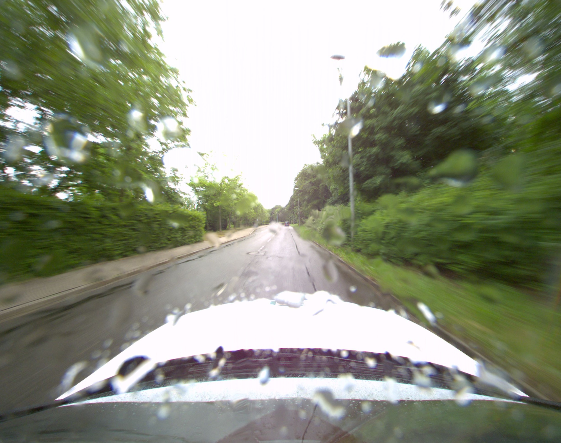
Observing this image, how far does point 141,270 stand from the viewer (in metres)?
7.19

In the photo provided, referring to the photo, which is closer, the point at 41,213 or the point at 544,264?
the point at 544,264

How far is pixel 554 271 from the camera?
322 cm

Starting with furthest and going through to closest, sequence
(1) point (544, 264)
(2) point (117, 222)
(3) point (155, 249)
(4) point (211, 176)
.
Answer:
(4) point (211, 176)
(3) point (155, 249)
(2) point (117, 222)
(1) point (544, 264)

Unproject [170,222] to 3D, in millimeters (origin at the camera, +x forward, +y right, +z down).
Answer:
(12642, -6877, 155)

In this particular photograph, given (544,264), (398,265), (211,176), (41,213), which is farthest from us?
(211,176)

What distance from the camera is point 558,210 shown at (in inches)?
124

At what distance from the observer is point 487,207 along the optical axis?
3.69 metres

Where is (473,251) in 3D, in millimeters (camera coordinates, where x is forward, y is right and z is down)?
(3649, 3288, 533)

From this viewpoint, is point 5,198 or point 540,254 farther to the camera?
point 5,198

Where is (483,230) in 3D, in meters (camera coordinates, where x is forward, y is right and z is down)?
(3.61, 3.42, 0.18)

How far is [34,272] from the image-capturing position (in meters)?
5.97

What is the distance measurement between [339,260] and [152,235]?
9456mm

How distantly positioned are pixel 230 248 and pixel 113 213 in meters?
6.08

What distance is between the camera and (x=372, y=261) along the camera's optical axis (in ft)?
18.7

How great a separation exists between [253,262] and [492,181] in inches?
286

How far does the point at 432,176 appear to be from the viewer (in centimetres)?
1045

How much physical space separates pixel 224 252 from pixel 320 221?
34.7 ft

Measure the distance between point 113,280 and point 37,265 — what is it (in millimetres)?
2166

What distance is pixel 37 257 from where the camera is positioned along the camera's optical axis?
19.8 ft

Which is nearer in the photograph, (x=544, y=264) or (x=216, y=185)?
(x=544, y=264)

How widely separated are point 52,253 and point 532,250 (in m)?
11.2

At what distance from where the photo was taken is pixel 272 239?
59.1 feet
